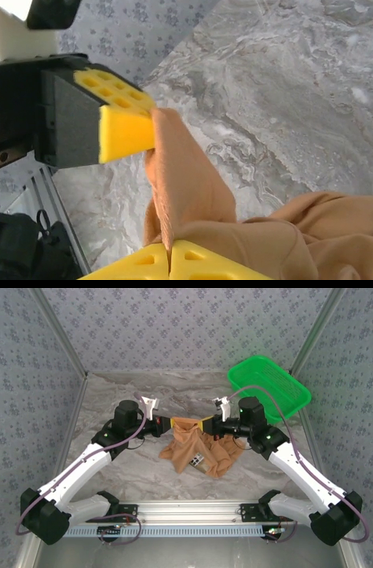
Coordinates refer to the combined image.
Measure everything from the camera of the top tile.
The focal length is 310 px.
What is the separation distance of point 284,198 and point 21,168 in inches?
24.05

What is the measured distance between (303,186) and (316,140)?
0.223ft

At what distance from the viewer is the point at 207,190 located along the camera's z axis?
0.15 m

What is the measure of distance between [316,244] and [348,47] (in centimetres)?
32.8

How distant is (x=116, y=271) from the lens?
72 mm

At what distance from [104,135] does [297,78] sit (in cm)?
39.9

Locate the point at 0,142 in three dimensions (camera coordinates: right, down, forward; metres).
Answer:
(-0.104, 0.002, 0.164)

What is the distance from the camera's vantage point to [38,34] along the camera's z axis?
188 millimetres

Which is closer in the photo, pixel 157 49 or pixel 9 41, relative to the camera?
pixel 9 41

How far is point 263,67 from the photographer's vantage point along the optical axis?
0.54m

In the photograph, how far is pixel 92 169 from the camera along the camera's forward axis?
2.055ft

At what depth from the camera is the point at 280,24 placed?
0.58 m

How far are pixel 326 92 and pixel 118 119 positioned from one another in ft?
1.21

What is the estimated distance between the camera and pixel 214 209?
0.15 m

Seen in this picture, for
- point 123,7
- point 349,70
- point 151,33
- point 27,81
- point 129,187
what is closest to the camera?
point 27,81

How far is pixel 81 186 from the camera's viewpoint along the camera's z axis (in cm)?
61.1

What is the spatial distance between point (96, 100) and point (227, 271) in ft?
0.39

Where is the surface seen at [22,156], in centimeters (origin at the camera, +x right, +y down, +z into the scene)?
(-10.5, 1.0, 18.9)

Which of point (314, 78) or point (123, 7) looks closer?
point (314, 78)

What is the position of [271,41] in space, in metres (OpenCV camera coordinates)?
(0.153, -0.177, 0.567)

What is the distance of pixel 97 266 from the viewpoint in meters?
0.47

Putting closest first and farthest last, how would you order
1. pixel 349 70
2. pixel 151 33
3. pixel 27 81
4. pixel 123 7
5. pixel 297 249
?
pixel 27 81 → pixel 297 249 → pixel 349 70 → pixel 123 7 → pixel 151 33

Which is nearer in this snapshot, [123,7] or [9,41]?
[9,41]
